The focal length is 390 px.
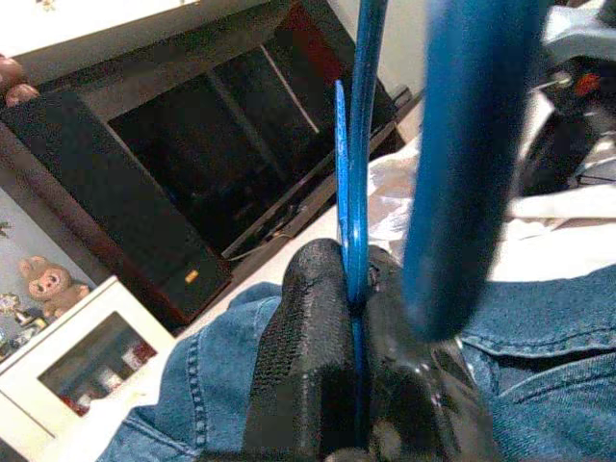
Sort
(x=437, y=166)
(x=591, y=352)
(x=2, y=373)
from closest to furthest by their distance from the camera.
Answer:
1. (x=437, y=166)
2. (x=591, y=352)
3. (x=2, y=373)

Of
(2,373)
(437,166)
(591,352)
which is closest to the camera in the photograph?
(437,166)

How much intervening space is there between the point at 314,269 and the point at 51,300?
1.569 meters

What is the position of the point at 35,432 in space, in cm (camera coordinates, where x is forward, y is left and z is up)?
(99.9, 70.7, -51.3)

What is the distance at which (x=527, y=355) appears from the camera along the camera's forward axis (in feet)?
0.548

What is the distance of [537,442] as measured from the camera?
4.37 inches

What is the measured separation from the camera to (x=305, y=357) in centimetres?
6.0

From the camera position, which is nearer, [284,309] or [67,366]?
[284,309]

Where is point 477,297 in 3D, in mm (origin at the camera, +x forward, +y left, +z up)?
(61, -26, -10)

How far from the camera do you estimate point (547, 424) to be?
11.9 centimetres

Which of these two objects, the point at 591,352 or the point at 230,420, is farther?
the point at 230,420

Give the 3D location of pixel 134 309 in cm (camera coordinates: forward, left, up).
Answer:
(119.8, 54.5, -23.9)

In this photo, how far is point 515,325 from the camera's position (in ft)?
0.645

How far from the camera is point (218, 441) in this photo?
0.651 feet

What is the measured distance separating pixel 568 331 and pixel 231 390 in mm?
168

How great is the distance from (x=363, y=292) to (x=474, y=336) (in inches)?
6.00

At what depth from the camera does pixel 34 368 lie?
1.024 metres

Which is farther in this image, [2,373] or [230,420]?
[2,373]

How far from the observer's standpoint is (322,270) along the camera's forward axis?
7.6 centimetres

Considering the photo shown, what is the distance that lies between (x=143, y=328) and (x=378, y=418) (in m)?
1.287

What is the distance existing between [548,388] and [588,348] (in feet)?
0.068

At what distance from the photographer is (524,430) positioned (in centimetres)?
11.6

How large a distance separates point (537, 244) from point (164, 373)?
25.3 centimetres
